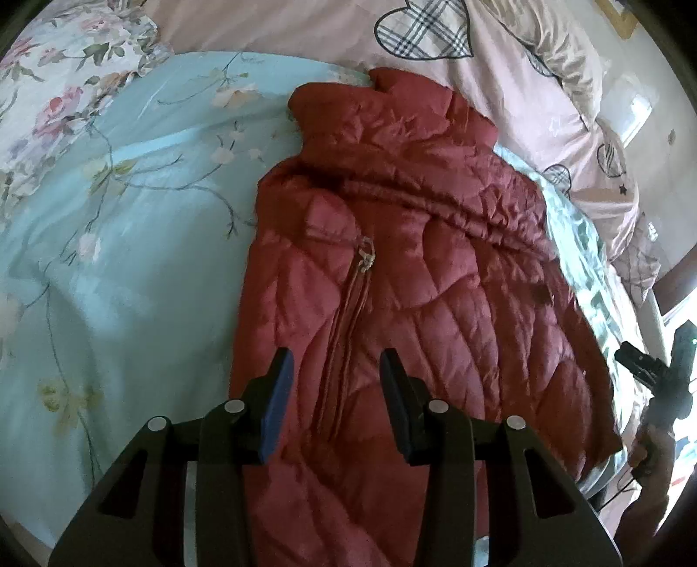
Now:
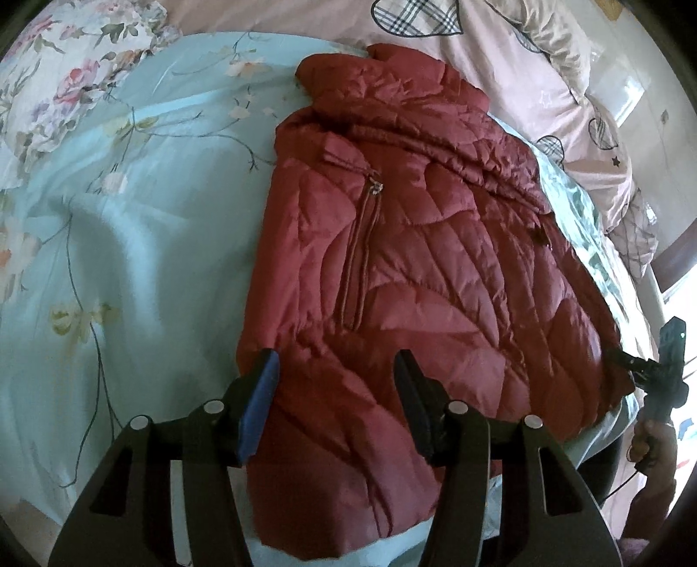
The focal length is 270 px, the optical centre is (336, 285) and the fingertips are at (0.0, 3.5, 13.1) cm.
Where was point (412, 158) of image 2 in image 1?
[410, 218]
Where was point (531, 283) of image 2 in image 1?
[527, 352]
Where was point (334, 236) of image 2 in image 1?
[314, 333]
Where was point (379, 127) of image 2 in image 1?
[374, 182]
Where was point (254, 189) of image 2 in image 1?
[231, 261]
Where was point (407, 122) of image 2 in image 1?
[407, 177]
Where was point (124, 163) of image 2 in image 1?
[98, 222]
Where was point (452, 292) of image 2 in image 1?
[439, 384]
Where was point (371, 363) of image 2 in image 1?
[346, 484]
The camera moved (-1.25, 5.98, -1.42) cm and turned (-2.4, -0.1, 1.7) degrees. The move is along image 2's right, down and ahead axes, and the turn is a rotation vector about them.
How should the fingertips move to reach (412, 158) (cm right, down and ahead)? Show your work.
Match in image 1: (410, 218)
Lens distortion: too large to triangulate
Depth by eye ~ 26.3 cm
Right of the camera ~ 8.4 cm
Down from the camera ~ -13.8 cm
Offset = (right, down, depth) - fingertips = (8.4, -13.8, 26.3) - (0.0, 3.5, 13.1) = (8.4, -17.3, 13.2) cm
Between the fingers? no
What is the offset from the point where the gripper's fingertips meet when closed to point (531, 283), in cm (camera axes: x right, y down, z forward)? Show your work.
Match in image 1: (527, 352)
Lens distortion: too large to triangulate
Depth by eye ~ 24.8 cm
Right of the camera ~ 22.3 cm
Down from the camera ~ -0.3 cm
Offset = (right, down, depth) - fingertips = (22.3, -0.3, 24.8) - (0.0, 3.5, 13.1) = (22.3, -3.8, 11.7) cm
Between the fingers? no
